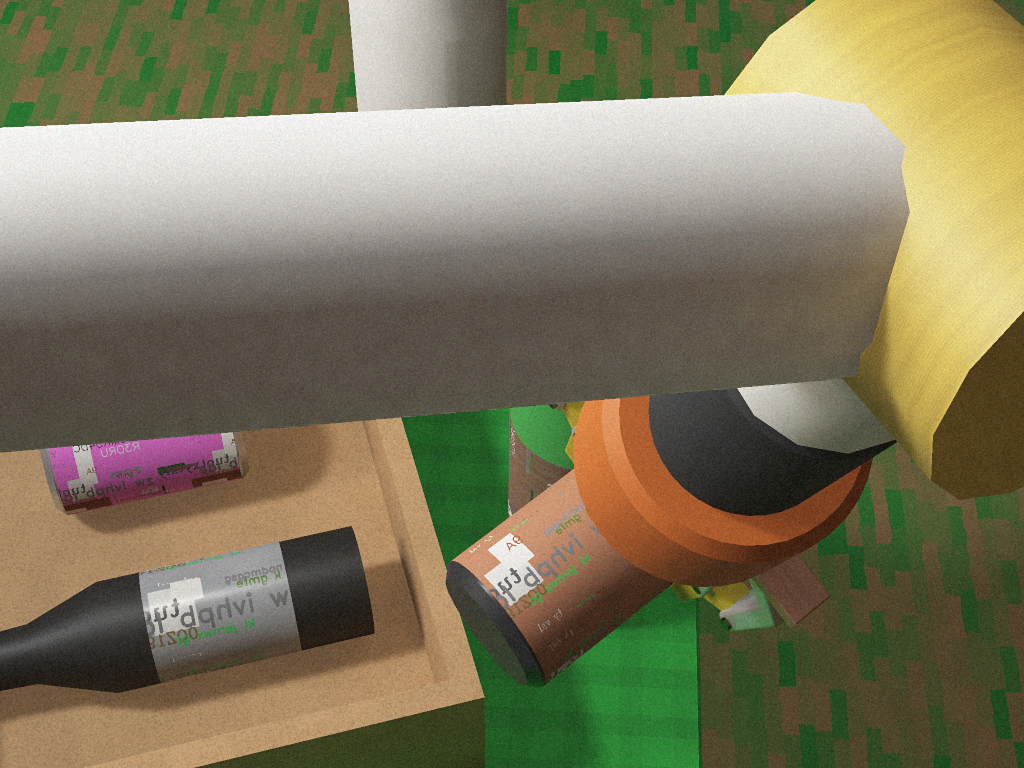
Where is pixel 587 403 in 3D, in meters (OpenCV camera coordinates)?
(0.022, 0.006, 0.458)

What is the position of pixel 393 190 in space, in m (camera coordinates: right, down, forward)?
(-0.018, -0.030, 0.244)

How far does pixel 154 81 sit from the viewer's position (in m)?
2.33

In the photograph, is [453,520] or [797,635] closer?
[453,520]

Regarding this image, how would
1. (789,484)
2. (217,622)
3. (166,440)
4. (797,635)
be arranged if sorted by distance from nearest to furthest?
(789,484)
(217,622)
(166,440)
(797,635)

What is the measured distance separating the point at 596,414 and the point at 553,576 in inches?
4.13

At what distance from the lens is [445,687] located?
771mm

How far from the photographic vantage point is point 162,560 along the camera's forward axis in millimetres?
903

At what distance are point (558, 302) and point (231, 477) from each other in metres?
0.69

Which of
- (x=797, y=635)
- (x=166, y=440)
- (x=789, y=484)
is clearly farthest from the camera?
(x=797, y=635)

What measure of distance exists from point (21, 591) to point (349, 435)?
8.29 inches

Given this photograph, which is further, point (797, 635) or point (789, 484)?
point (797, 635)

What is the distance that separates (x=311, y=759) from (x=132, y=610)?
0.13m

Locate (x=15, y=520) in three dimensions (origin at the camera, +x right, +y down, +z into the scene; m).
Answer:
(-0.290, 0.080, 0.920)

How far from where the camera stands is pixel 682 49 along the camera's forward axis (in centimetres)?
239.6

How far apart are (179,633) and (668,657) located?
0.27 meters

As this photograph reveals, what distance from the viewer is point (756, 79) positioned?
286 millimetres

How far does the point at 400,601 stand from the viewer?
887 millimetres

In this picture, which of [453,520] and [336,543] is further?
[453,520]

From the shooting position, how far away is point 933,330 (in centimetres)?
25.5

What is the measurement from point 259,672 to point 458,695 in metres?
0.14

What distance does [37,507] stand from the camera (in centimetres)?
92.6

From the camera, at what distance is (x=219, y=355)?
24.0 cm
